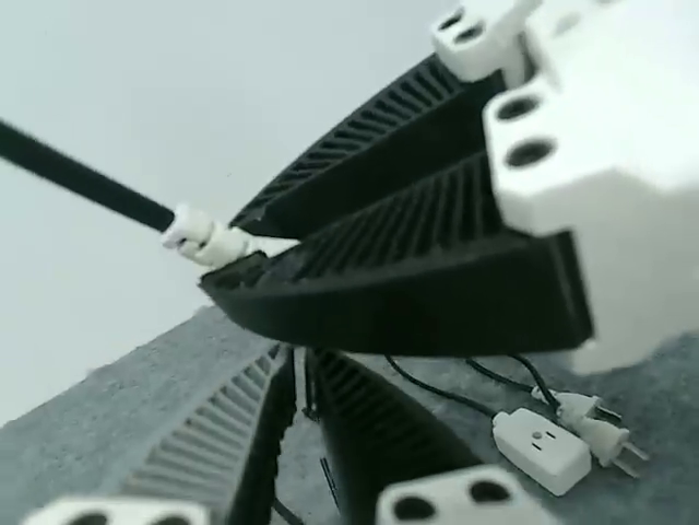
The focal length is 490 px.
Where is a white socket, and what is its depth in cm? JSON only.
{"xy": [537, 448], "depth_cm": 28.7}
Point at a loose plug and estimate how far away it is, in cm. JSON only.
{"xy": [606, 443], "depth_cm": 28.8}
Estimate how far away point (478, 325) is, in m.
0.07
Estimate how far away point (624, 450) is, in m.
0.30
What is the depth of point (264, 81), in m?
0.55
